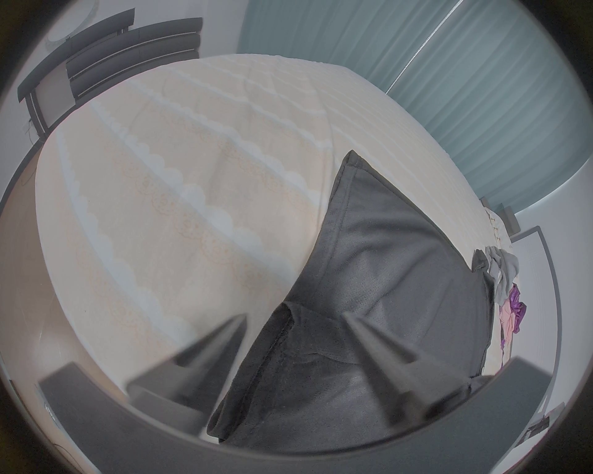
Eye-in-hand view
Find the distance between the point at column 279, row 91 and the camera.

about 8.8 in

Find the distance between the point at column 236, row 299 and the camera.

about 3.9 in

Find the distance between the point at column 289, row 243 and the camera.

about 5.0 in

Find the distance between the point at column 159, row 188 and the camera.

about 4.0 in

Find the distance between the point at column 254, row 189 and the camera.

about 5.2 in

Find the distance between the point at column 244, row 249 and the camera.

about 4.4 in

